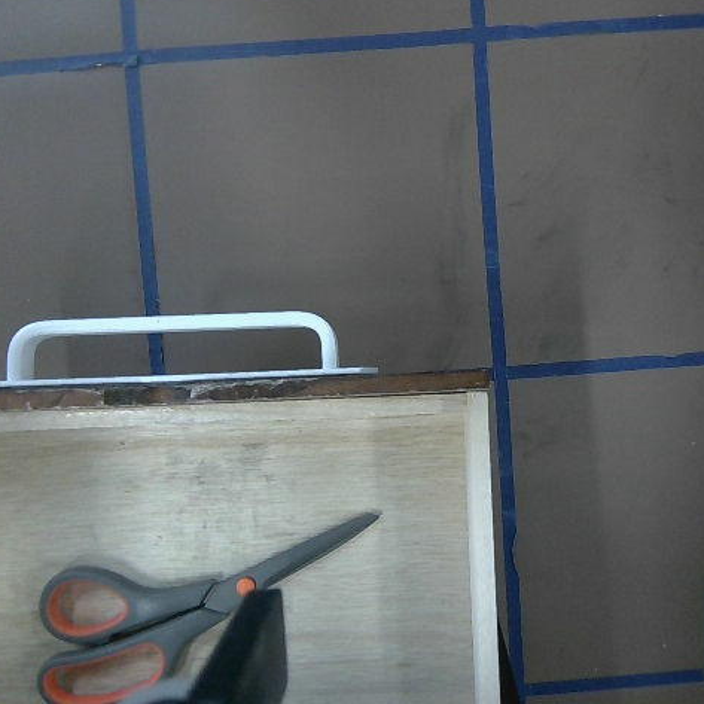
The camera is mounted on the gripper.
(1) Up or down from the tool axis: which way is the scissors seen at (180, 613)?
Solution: down
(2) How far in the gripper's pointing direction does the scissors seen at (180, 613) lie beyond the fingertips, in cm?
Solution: approximately 20.8 centimetres
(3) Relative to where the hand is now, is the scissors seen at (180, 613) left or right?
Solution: left
